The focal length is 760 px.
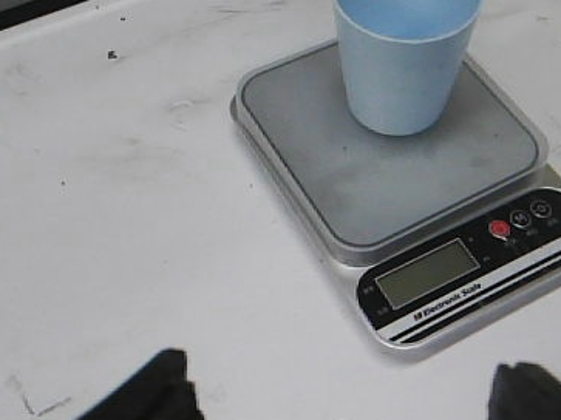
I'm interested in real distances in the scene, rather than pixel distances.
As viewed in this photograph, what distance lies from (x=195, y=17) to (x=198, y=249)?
194 millimetres

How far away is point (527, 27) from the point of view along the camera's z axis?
53.0 cm

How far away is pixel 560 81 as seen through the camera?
499mm

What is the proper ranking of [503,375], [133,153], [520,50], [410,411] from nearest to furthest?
[503,375] < [410,411] < [133,153] < [520,50]

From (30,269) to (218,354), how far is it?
11.9 cm

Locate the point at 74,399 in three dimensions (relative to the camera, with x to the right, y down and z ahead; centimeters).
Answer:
(-10.2, 9.5, 39.0)

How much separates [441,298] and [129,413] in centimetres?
30.8

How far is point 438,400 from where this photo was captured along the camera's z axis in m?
0.38

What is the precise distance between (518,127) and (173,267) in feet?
0.70

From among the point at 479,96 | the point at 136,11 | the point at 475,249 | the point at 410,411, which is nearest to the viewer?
the point at 410,411

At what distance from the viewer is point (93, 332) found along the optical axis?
0.41 meters

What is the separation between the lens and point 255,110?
0.45 metres

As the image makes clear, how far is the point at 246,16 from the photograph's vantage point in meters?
0.55

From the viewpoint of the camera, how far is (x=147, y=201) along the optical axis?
45.9 centimetres

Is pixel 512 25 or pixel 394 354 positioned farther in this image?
pixel 512 25

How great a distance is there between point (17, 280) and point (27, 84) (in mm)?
150

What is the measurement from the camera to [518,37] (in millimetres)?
524

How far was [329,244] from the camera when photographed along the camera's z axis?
15.68 inches

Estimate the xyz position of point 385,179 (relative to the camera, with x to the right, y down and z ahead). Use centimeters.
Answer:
(5.8, -1.7, 41.3)

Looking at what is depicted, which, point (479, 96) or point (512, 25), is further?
point (512, 25)

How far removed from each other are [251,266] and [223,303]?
2.7cm

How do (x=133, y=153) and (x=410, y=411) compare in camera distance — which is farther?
(x=133, y=153)

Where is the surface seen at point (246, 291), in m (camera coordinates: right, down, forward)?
(-0.019, 0.045, 0.419)
